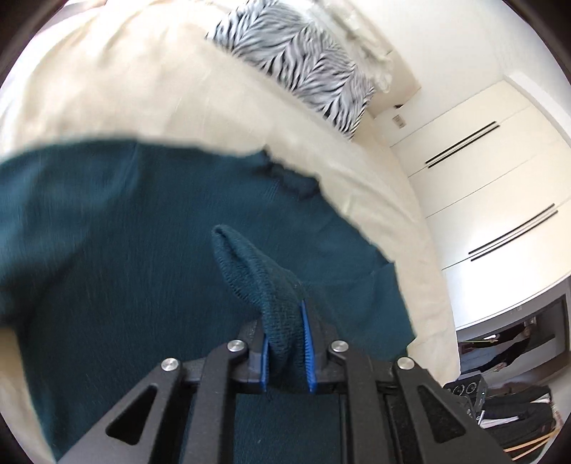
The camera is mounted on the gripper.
<question>Is it the spot at pixel <444, 195> or the spot at pixel <131, 152> that's closer to the camera?</question>
<answer>The spot at pixel <131, 152></answer>
<question>What is the distance between the camera and the spot at pixel <205, 352>?</question>
<answer>5.2 in</answer>
<question>Depth of the spot at pixel <416, 97> from the viewer?</question>
<answer>57.0 in</answer>
<question>Order the spot at pixel <146, 274> and the spot at pixel <418, 270> by distance to the camera: which is closest?</question>
<answer>The spot at pixel <146, 274></answer>
<question>Is the spot at pixel <405, 163> at less than 37 in from the camera?</question>
<answer>No</answer>
